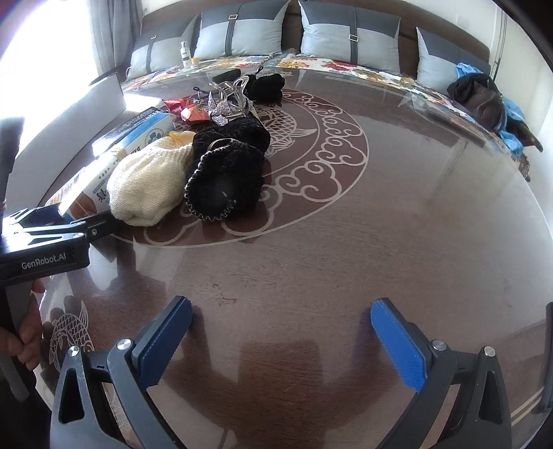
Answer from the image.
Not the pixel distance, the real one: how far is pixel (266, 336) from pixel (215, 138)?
~14.0 cm
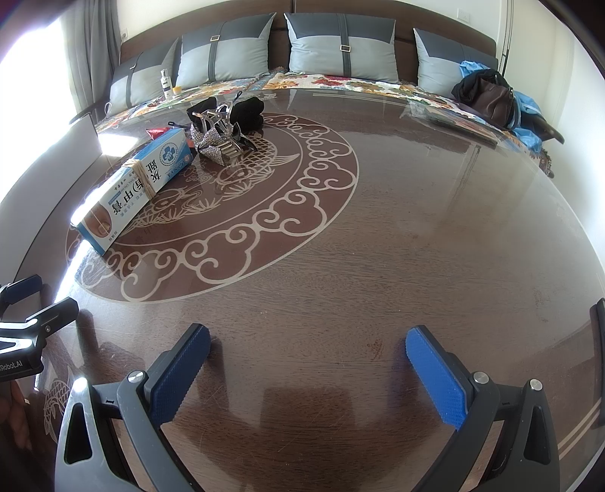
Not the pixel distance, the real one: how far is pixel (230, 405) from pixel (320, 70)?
~125.0 cm
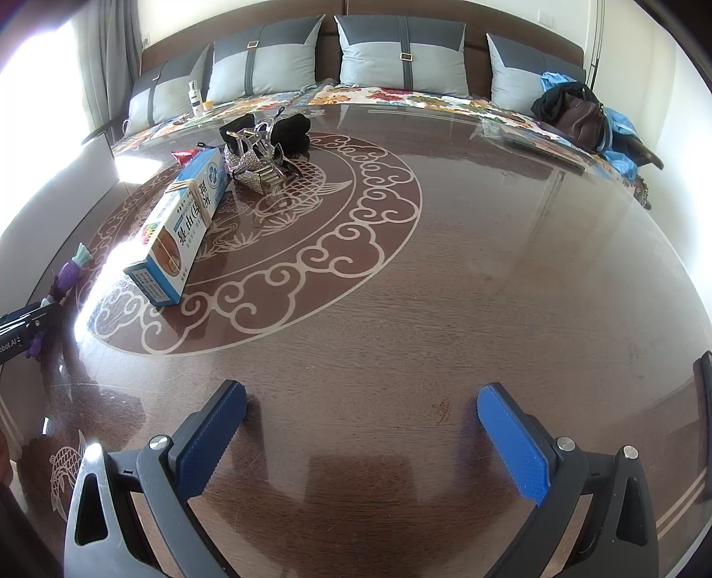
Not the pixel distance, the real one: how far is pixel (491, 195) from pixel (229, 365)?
~24.3 cm
